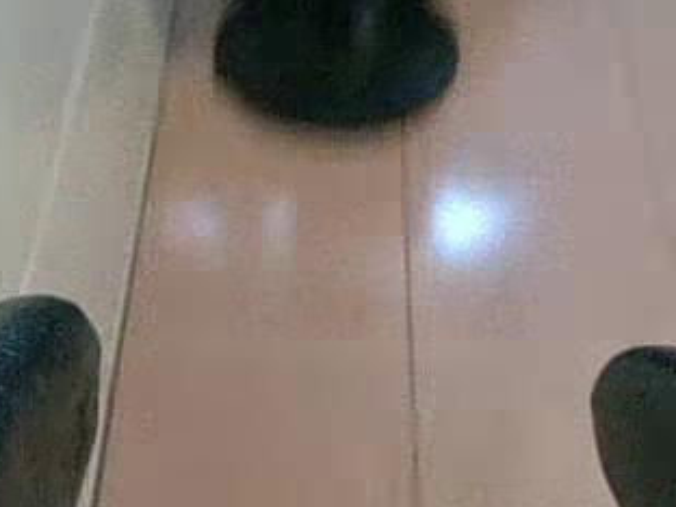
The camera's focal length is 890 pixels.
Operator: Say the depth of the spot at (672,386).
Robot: 0.088 m
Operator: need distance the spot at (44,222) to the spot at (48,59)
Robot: 0.112 m
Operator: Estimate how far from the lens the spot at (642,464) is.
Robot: 0.096 m
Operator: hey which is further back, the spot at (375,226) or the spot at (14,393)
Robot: the spot at (375,226)
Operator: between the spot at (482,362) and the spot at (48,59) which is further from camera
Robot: the spot at (482,362)
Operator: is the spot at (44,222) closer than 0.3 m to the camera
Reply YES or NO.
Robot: NO
